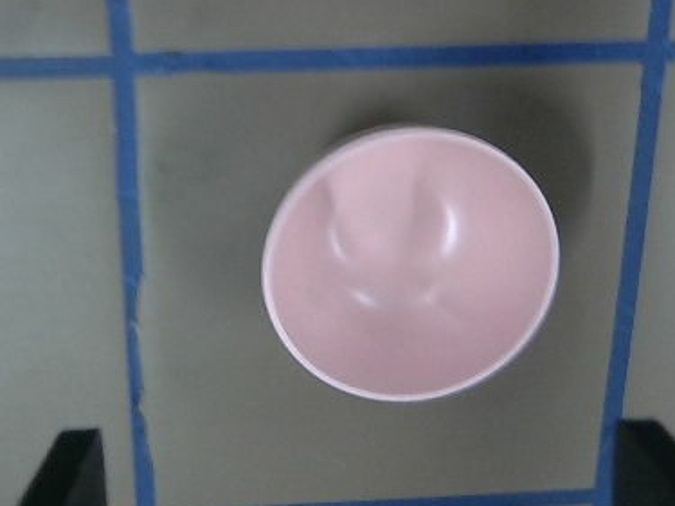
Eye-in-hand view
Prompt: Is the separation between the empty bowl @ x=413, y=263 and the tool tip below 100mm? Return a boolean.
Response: False

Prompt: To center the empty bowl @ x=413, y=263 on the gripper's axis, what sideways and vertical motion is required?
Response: 42mm right, 20mm down

